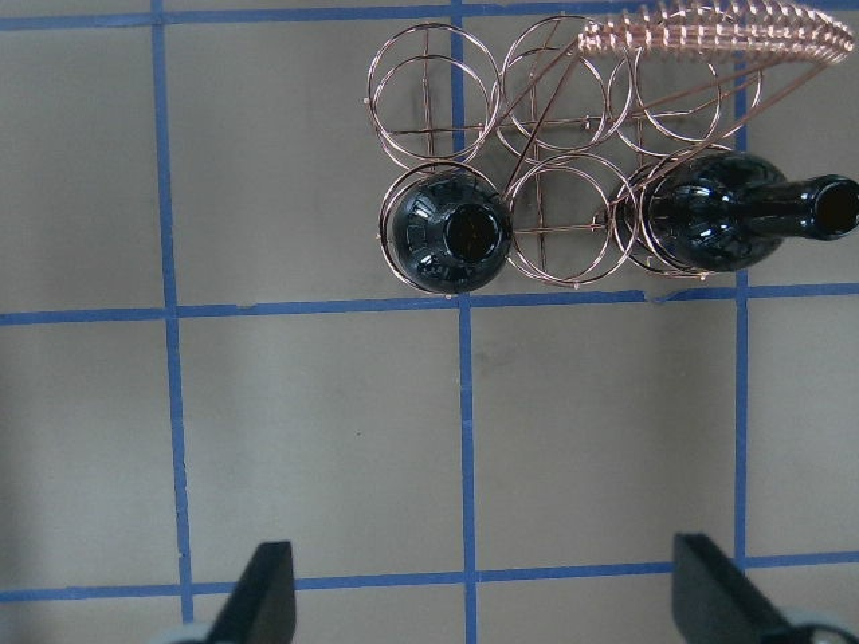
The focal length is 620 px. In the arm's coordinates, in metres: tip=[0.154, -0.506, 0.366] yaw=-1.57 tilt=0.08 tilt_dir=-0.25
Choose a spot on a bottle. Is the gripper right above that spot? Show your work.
Bottle: pixel (451, 228)
Spot straight below the gripper: (439, 385)
Error right in the image ≈ -0.001 m
Error up in the image ≈ 0.097 m
Image right, in the arm's axes = (cos(yaw), sin(yaw)) = (cos(-1.57), sin(-1.57)) = (0.001, -1.000)
Image up, in the arm's axes = (-sin(yaw), cos(yaw)) = (1.000, 0.001)
Move = error right * image right + error up * image up = -0.001 * (0.001, -1.000) + 0.097 * (1.000, 0.001) = (0.097, 0.001) m
Target = tip + move = (0.154, -0.506) + (0.097, 0.001) = (0.251, -0.505) m
Length of the move = sqrt(0.097^2 + 0.001^2) = 0.097 m
Lined up (within 0.02 m)? 0.097 >= 0.02, so no
